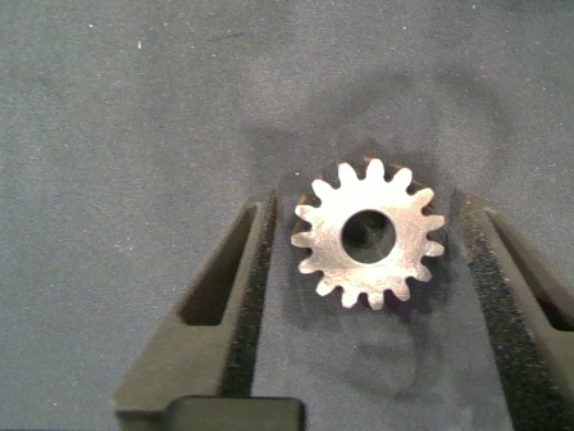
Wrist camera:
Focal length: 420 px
What's the distance from my viewpoint to pixel column 540, row 25 in centimetres?
12.2 centimetres
What's the distance from my viewpoint to pixel column 511, row 90 in centimetres?
12.6 centimetres
What's the distance from my viewpoint to pixel column 318, row 413 in centimetres?
15.1 centimetres
What's the distance from my viewpoint to pixel column 359, row 146 in centimetres?
13.2 centimetres
What's the distance from my viewpoint to pixel column 228, row 298 in centimetres?
8.9 centimetres
What's the distance from my viewpoint to pixel column 17, row 33 in centimetres?
13.4 centimetres
